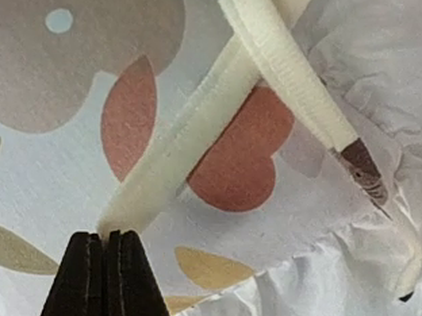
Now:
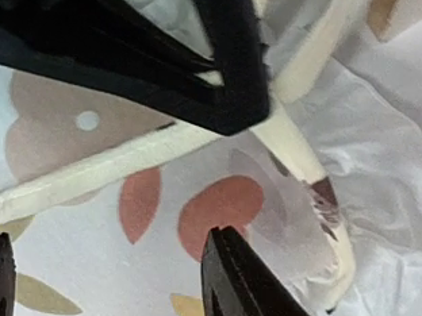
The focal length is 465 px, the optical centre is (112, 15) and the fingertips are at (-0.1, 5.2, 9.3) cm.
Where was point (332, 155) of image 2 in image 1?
[377, 67]
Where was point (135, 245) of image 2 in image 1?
[125, 182]
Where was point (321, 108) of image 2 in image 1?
[361, 6]
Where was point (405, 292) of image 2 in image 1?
out of view
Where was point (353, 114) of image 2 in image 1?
[402, 13]
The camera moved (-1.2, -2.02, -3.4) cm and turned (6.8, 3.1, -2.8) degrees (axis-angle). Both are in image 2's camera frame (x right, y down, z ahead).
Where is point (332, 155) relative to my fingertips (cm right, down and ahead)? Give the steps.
In image 1: (377, 67)
Lens distortion: too large to triangulate
Depth by eye ≈ 15.1 cm
Right of the camera ≈ 8.0 cm
Down from the camera ≈ 5.1 cm
From the fingertips = (right, down, depth) - fingertips = (8.0, 5.1, 15.1) - (-0.1, 5.2, 9.3) = (8.1, -0.1, 5.8) cm
Between the fingers? no
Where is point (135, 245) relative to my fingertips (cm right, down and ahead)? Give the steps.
In image 1: (125, 182)
Lens distortion: significant, but it mostly cancels in the depth
With the camera's turn undone = (125, 182) rotated by (-6.8, -3.1, 2.8) degrees = (90, 247)
Shift in x = 90 - 135 = -45 px
Pixels from centre = 90 - 112 = -22 px
Depth = (focal length * move right - pixels from centre * move ahead) / shift = (465 * (-1.2) - (-22) * (-3.4)) / (-45) = (-558 - 74.8) / (-45) = -632.8 / (-45) = 14.1 cm
Right of the camera ≈ 0.8 cm
Down from the camera ≈ 7.6 cm
From the fingertips = (right, down, depth) - fingertips = (0.8, 7.6, 14.1) - (-0.1, 5.2, 9.3) = (0.9, 2.4, 4.8) cm
Between the fingers? no
